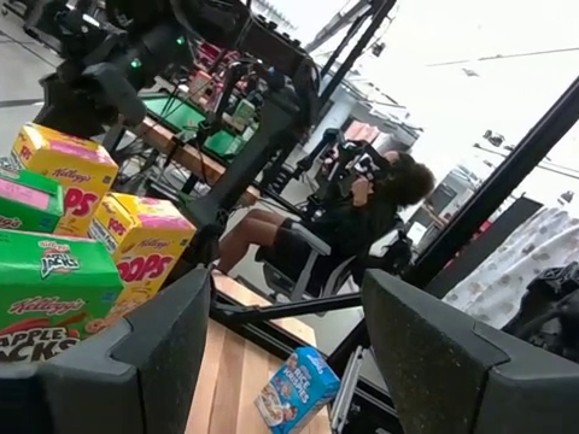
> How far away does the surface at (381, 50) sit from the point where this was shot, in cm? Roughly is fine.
531
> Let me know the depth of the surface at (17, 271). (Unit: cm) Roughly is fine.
16
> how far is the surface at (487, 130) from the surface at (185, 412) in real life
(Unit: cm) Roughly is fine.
544
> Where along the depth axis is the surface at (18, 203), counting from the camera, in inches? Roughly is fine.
8
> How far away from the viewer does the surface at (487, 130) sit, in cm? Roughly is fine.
486
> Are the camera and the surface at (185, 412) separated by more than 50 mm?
yes
